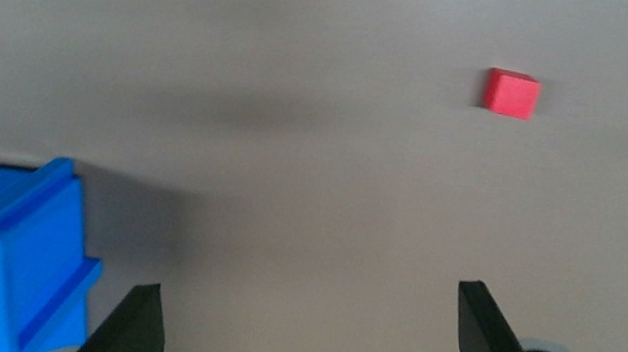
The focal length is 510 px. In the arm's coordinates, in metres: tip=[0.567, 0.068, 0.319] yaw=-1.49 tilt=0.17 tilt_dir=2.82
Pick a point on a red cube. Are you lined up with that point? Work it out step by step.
Red cube: at (511, 94)
Going straight down, the gripper lands at: (351, 80)
Gap right in the image: about 0.142 m
Gap up in the image: about -0.005 m
Image right, in the arm's axes = (cos(yaw), sin(yaw)) = (cos(-1.49), sin(-1.49)) = (0.081, -0.997)
Image up, in the arm's axes = (-sin(yaw), cos(yaw)) = (0.997, 0.081)
Move = gap right * image right + gap up * image up = 0.142 * (0.081, -0.997) + (-0.005) * (0.997, 0.081) = (0.007, -0.142) m
New position = tip + move = (0.567, 0.068) + (0.007, -0.142) = (0.574, -0.074) m
Length of the move = sqrt(0.007^2 + (-0.142)^2) = 0.142 m
Lined up (within 0.02 m)? 0.142 >= 0.02, so no
